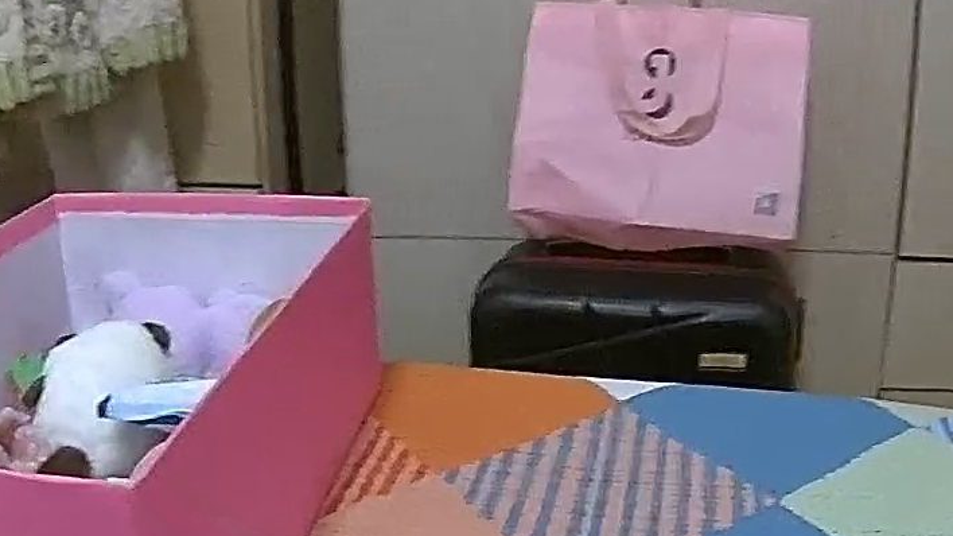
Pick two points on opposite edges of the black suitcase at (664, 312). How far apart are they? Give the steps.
True size ≈ 35.6 cm
Endpoints: (472, 301), (802, 321)
Apparent size = √((802 - 472)² + (321 - 301)²) = 331 px
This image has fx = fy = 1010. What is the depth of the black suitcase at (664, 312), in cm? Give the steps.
Distance = focal length × true size / apparent size = 1010 × 35.6 / 331 = 108.6 cm
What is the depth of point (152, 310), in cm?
52.5
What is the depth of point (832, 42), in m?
1.149
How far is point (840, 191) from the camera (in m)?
1.225
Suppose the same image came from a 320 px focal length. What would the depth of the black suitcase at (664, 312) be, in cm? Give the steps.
Distance = focal length × true size / apparent size = 320 × 35.6 / 331 = 34.4 cm
